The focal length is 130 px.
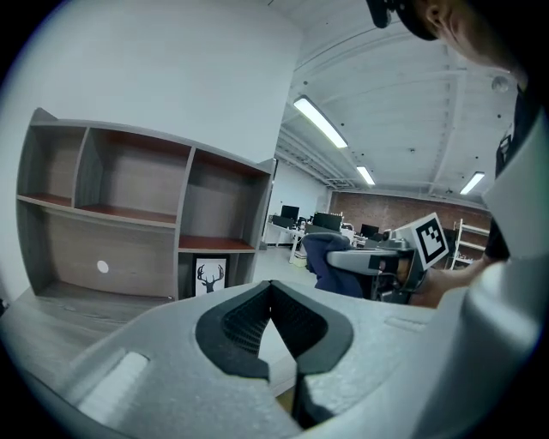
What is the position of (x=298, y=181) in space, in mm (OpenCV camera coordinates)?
(895, -1253, 4330)

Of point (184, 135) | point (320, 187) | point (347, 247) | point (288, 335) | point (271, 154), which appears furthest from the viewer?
point (320, 187)

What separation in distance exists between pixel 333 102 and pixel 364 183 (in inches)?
147.83

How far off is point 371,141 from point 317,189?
2.913 metres

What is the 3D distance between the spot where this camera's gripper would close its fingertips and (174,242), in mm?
329

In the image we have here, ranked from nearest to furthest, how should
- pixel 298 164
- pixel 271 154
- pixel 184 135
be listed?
pixel 184 135
pixel 271 154
pixel 298 164

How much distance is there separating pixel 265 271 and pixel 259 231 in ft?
7.055

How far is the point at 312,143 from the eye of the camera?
9.087 ft

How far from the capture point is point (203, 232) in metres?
0.454

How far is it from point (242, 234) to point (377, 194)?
17.896 ft

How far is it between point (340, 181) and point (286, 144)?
2.747m

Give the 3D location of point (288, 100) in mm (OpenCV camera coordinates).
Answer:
(225, -1680, 1481)

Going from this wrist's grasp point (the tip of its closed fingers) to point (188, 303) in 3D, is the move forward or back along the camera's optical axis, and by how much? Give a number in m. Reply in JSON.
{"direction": "back", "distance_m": 0.044}

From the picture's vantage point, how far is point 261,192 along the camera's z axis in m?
0.466

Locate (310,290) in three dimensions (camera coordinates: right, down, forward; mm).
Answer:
(29, 57, 91)

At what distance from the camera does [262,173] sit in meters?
0.440

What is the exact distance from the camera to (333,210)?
5344mm

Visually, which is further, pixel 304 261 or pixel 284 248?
pixel 284 248

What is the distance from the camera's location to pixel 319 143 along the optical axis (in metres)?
2.688

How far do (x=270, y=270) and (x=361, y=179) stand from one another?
4267 millimetres

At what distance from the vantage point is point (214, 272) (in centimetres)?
49.3

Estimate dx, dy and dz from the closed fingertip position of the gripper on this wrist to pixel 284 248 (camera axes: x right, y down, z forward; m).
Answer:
(0.366, 0.954, 4.061)

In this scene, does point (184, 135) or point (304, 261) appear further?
point (304, 261)

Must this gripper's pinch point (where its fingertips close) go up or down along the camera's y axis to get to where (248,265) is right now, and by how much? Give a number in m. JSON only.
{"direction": "down", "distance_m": 0.130}

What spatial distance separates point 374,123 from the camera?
61.31 inches

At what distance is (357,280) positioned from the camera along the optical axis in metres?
0.164

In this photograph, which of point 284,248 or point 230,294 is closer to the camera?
point 230,294
